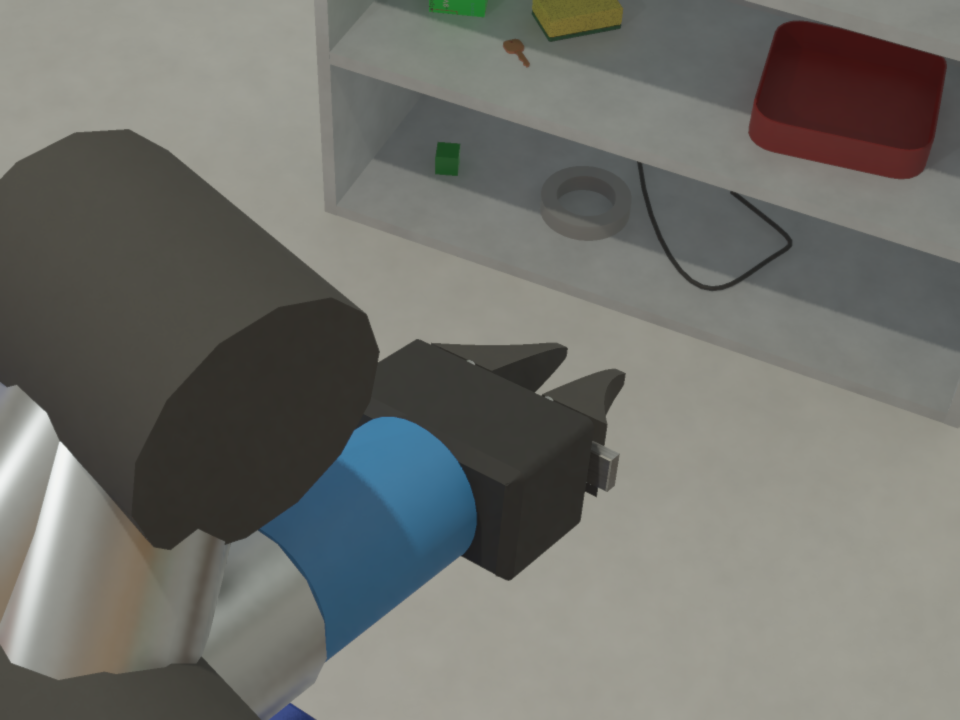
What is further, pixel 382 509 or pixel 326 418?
pixel 382 509

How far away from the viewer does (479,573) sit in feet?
5.457

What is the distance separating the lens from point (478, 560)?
0.526m

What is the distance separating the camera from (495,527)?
20.27 inches

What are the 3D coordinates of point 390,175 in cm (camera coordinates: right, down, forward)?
(-11.6, -24.0, 205.7)

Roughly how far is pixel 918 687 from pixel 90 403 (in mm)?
1365

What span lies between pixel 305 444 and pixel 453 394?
0.131 m

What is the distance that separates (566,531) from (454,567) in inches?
44.58

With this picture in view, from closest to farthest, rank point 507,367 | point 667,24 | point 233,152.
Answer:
point 507,367 → point 667,24 → point 233,152

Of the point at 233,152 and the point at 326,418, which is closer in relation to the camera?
the point at 326,418

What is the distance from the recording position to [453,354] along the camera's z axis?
575 millimetres

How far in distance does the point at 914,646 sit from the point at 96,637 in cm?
136.1

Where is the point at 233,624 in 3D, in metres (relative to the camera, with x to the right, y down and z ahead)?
(-0.068, 0.073, 0.433)

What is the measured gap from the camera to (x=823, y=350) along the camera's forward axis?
6.146ft

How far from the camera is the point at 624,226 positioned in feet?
6.579

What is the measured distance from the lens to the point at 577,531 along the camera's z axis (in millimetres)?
1704

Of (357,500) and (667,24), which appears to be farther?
(667,24)

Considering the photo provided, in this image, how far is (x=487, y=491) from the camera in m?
0.511

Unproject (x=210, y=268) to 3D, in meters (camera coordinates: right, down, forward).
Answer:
(-0.064, -0.022, 0.378)

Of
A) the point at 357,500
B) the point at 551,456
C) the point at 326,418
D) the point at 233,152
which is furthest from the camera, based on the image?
the point at 233,152

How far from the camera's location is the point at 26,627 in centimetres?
39.4

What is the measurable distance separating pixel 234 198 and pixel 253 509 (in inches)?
65.66

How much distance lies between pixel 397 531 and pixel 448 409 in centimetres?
6.0
